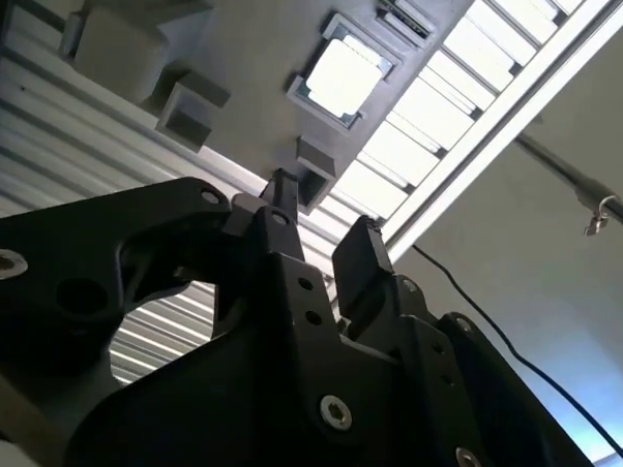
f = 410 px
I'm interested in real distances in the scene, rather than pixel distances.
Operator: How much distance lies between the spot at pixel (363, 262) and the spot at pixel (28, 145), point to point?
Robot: The distance is about 32.1cm.
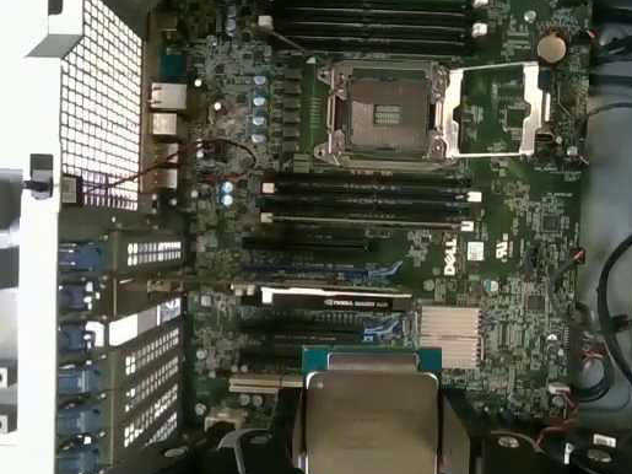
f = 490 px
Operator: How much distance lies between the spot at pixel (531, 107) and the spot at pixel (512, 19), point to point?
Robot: The distance is about 7.8cm.
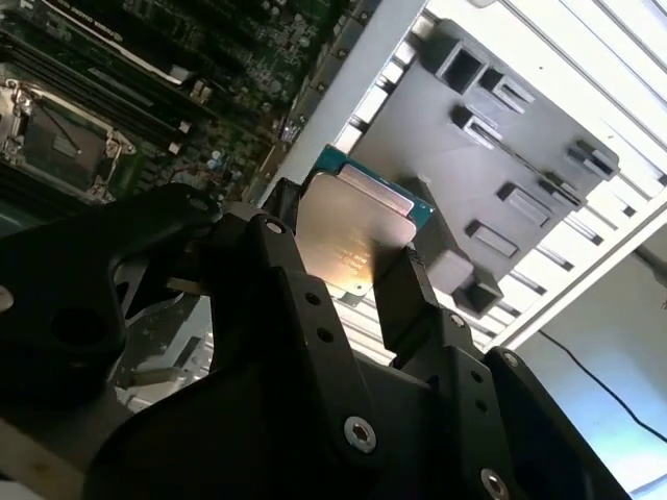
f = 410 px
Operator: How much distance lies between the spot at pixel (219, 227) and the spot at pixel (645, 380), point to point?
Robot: The distance is about 230.0cm.
